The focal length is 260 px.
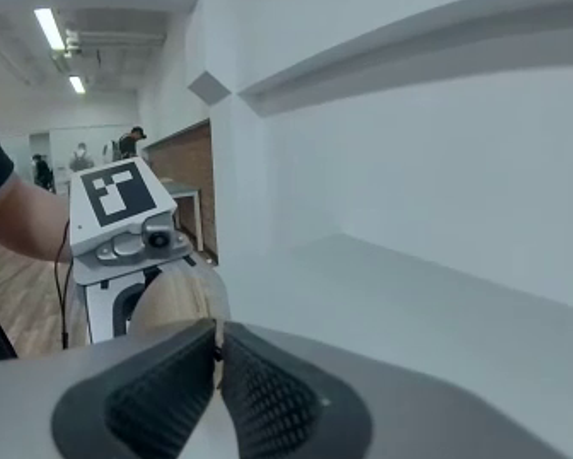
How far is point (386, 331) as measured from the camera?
56.8cm

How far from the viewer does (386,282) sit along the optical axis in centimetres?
78.4

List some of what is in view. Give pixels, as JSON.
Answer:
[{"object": "case", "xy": [174, 299]}]

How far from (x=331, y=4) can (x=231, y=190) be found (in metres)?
1.191

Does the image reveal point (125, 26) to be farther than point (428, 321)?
Yes

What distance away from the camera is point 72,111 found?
3761 mm

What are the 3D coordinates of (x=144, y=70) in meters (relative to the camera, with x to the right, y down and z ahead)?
(-2.785, -3.281, 4.116)

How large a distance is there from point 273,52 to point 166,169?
3.630 metres

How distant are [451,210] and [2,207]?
3.638ft

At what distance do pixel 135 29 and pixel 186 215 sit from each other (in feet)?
9.817

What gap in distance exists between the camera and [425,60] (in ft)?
2.424

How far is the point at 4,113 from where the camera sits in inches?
114.34

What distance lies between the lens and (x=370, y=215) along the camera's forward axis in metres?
1.082

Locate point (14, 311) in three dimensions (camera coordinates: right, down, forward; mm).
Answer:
(-2217, 797, 1383)

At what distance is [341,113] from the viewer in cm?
107.3

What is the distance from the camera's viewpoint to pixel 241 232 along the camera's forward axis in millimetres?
1671

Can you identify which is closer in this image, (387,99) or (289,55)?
(387,99)

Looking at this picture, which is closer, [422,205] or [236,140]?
[422,205]
